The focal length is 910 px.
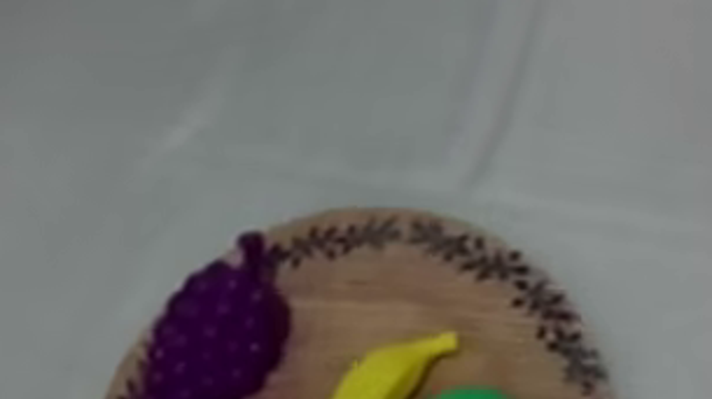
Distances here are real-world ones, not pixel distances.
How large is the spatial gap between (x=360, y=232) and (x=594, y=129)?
0.15m

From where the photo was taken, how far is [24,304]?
60.6 centimetres

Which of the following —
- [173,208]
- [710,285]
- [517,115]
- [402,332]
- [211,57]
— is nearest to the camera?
[710,285]

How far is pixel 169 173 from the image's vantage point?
2.043 feet

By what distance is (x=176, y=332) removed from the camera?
486 mm

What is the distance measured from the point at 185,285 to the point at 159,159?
162 millimetres

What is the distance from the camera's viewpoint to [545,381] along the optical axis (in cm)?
44.7

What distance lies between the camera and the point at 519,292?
0.48 metres

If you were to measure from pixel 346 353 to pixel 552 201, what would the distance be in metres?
0.14

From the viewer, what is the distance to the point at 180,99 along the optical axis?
0.66 m

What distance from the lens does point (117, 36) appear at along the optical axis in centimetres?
72.5

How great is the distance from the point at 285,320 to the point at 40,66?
0.37 m

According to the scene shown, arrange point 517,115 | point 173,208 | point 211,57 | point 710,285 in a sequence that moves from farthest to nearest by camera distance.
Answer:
point 211,57
point 173,208
point 517,115
point 710,285

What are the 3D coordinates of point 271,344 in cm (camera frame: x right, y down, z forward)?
(-4.7, 8.0, 50.0)

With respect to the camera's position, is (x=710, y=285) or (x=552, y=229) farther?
(x=552, y=229)

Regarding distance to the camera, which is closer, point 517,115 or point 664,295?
point 664,295

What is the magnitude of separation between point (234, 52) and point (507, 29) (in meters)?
0.20

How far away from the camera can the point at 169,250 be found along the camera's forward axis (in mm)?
586

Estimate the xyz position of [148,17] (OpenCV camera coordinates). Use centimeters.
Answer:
(-16.9, -15.1, 72.4)

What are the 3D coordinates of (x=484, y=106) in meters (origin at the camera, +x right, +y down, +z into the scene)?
(0.080, -0.059, 0.563)

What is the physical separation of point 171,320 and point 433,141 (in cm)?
19.4

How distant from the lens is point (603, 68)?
54.8cm

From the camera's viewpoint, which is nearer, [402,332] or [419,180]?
[402,332]
